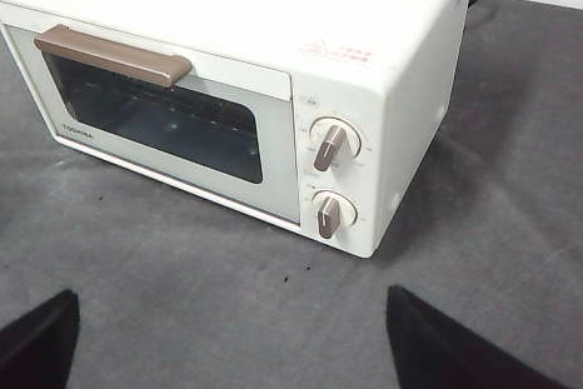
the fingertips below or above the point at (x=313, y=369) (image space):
Above.
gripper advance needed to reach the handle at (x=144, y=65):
31.0 centimeters.
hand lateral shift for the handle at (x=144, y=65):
Left 6.4 centimeters.
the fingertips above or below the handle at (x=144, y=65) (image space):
Below.
